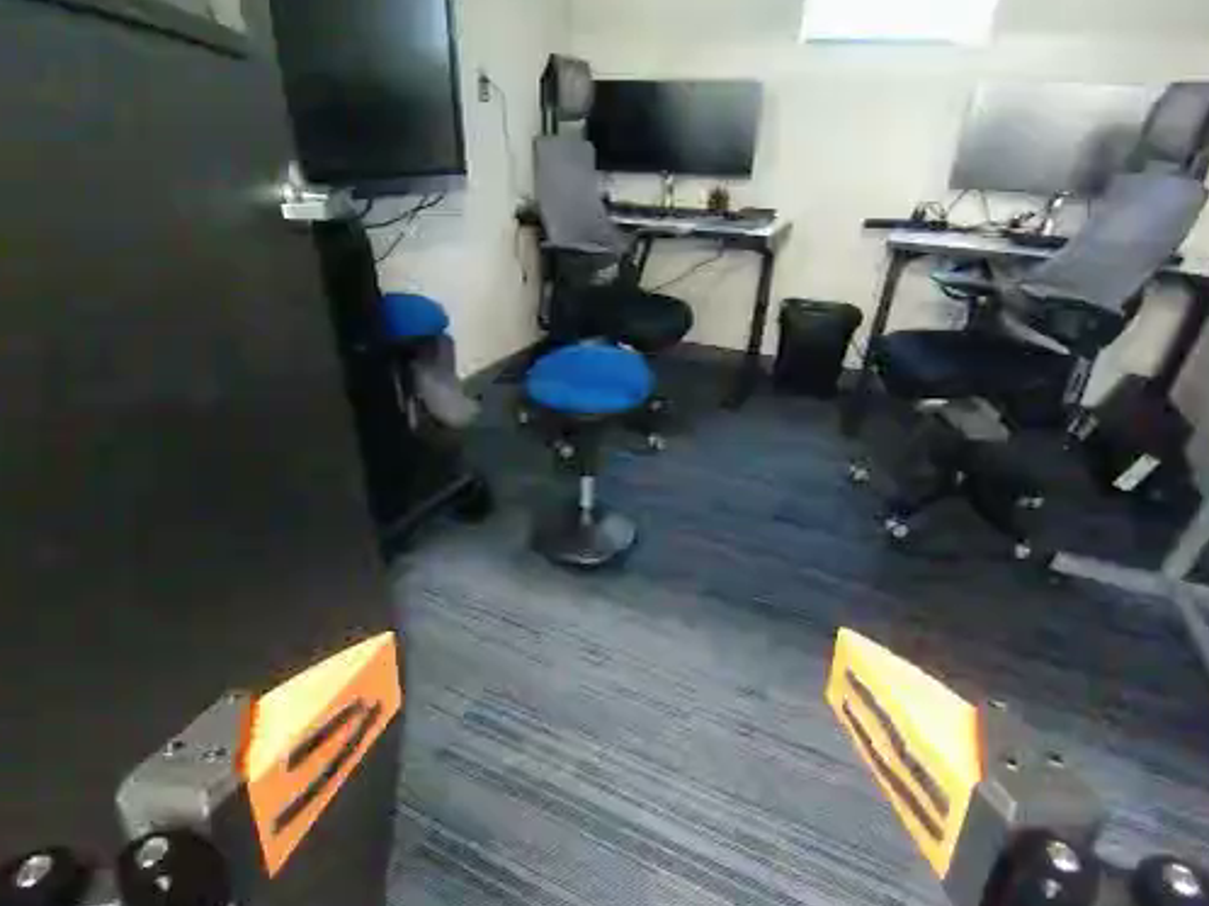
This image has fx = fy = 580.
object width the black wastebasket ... 30 cm
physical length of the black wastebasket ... 42 cm
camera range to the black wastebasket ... 270 cm
